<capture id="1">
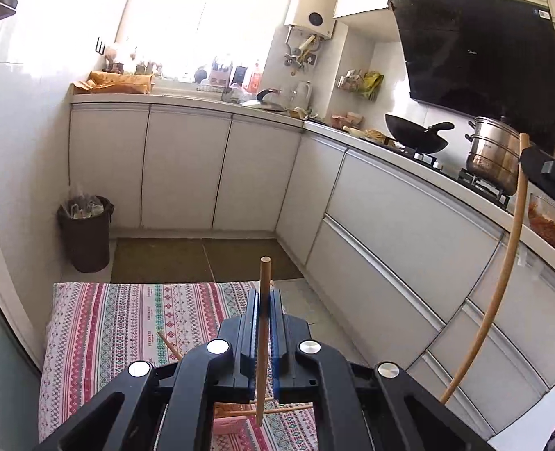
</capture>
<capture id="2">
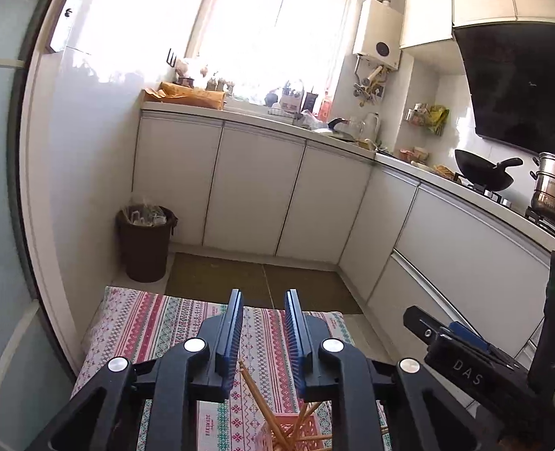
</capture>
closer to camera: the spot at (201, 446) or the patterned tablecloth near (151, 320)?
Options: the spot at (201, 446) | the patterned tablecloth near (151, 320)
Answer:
the spot at (201, 446)
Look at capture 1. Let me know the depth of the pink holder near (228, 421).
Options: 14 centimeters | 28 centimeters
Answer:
28 centimeters
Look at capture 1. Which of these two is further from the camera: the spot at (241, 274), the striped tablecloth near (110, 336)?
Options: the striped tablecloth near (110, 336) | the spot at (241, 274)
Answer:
the spot at (241, 274)
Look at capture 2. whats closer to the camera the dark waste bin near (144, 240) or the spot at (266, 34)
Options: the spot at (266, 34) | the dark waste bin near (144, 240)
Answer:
the dark waste bin near (144, 240)
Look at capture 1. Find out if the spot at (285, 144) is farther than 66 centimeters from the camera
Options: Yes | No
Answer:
Yes
